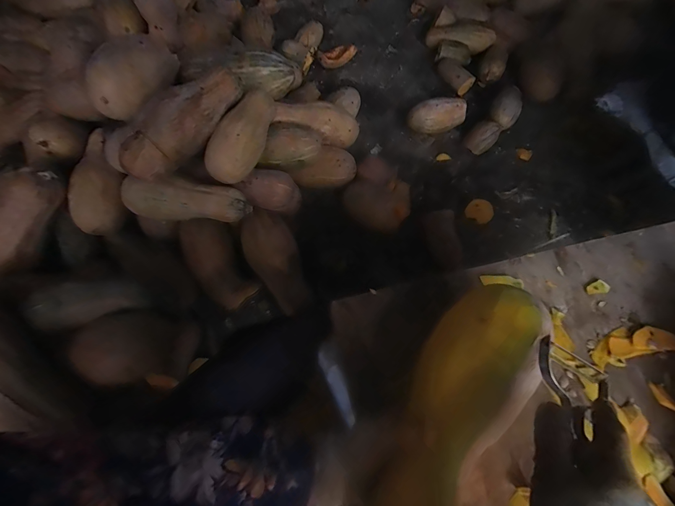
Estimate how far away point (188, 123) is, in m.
0.67
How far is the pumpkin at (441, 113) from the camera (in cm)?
113.7
